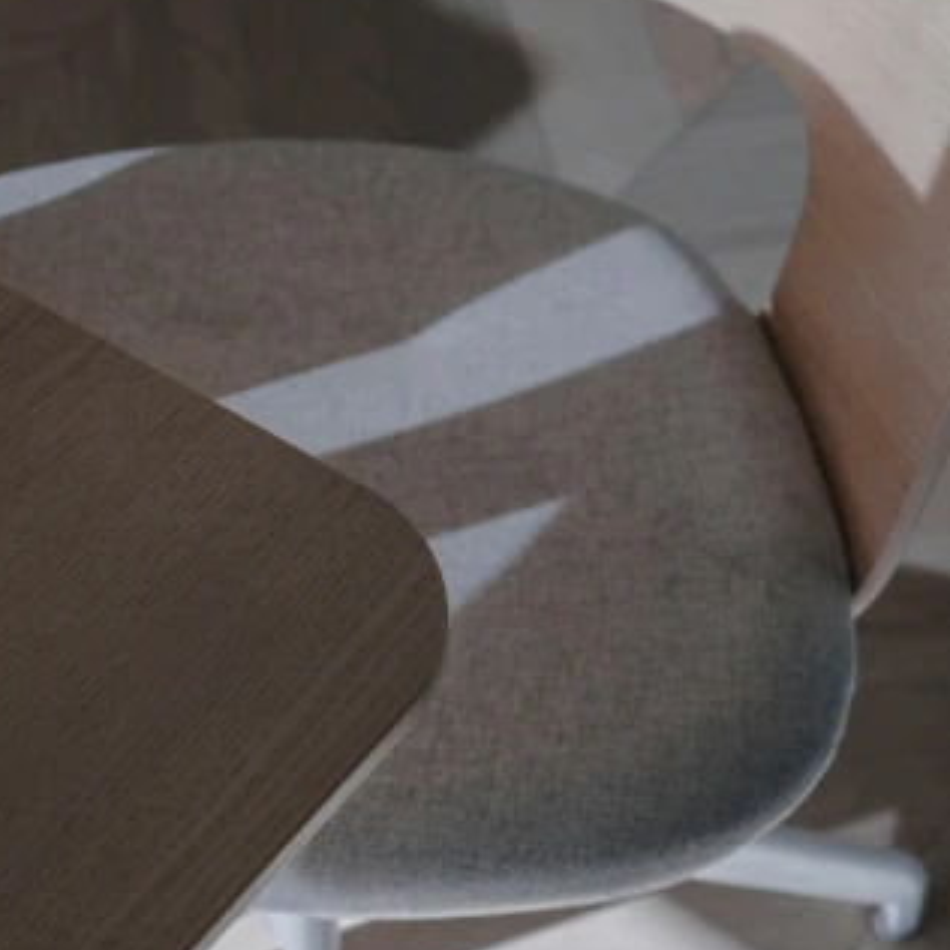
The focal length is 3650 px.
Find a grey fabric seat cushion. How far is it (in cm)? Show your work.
Pixel: (512, 485)
Edge pixels: (196, 151), (774, 819)
Span in the image = sqrt((774 - 196)^2 + (819 - 151)^2) = 883 px
Physical span: about 33.9 cm
Depth = focal length * physical span / span in the image = 3650 * 33.9 / 883 = 140.1 cm
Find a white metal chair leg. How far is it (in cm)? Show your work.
Pixel: (834, 876)
Edge pixels: (698, 873), (927, 894)
Span in the image = sqrt((927 - 698)^2 + (894 - 873)^2) = 230 px
Physical span: about 10.2 cm
Depth = focal length * physical span / span in the image = 3650 * 10.2 / 230 = 161.9 cm
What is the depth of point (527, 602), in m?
1.35
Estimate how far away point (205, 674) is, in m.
1.02
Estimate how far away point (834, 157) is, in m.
1.40
